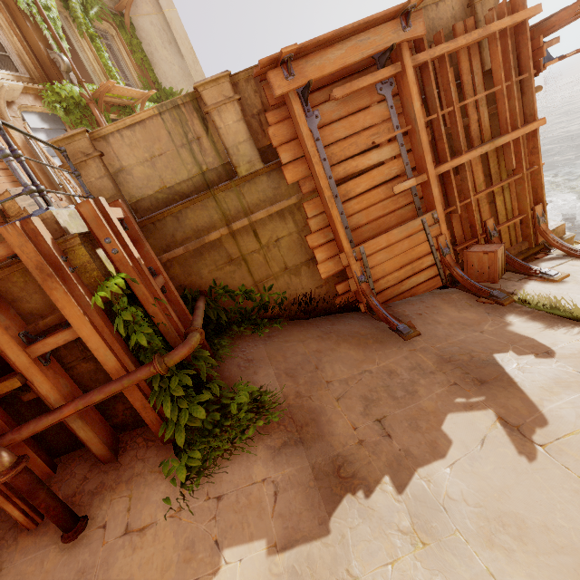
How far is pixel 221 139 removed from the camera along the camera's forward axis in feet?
16.0

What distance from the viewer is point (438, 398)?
3.52 meters

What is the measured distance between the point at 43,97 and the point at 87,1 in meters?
6.05

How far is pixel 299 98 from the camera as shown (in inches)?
191

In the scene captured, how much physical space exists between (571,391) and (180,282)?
559 cm

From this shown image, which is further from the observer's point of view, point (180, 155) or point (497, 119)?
point (497, 119)

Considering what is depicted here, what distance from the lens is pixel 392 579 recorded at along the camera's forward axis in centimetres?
219

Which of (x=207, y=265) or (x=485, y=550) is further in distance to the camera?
(x=207, y=265)

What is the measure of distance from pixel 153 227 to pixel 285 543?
4685 mm

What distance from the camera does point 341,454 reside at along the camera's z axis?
3199 mm

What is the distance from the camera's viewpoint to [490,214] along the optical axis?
250 inches

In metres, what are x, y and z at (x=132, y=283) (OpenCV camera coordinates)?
(-1.84, -0.08, 3.39)

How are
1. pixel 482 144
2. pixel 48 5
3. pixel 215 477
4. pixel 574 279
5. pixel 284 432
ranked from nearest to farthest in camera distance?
1. pixel 215 477
2. pixel 284 432
3. pixel 574 279
4. pixel 482 144
5. pixel 48 5

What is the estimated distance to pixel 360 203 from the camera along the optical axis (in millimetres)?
5547

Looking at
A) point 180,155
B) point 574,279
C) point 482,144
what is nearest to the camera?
point 180,155

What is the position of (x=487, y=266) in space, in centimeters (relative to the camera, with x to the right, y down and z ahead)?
(380, -45, 559)

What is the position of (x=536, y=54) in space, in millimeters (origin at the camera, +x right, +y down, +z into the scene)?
(4724, -4498, 5547)

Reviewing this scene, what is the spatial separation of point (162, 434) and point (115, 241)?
7.82ft

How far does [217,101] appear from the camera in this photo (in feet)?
15.3

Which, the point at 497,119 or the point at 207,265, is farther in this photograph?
the point at 497,119

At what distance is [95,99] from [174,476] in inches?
492

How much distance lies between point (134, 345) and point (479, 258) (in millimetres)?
6080

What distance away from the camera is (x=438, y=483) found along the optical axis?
273 cm
